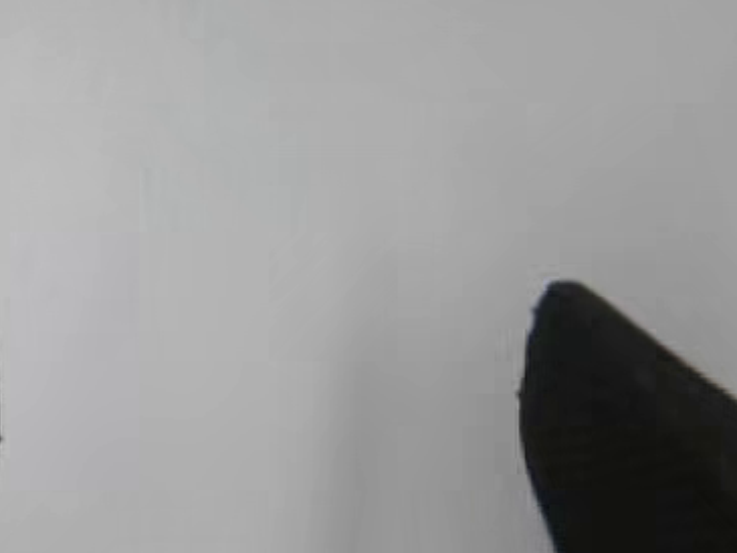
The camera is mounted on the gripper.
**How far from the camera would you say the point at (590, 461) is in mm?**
It's roughly 107 millimeters from the lens.

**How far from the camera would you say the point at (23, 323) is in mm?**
It's roughly 312 millimeters from the lens.

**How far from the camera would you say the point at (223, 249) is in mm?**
It's roughly 322 millimeters from the lens.

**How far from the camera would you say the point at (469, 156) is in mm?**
It's roughly 335 millimeters from the lens.

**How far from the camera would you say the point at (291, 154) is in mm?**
It's roughly 328 millimeters from the lens.

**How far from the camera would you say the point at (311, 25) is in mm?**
It's roughly 334 millimeters from the lens.

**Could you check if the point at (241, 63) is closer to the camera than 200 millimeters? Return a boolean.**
false

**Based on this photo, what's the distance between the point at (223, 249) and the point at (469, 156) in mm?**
My estimate is 88 millimeters.

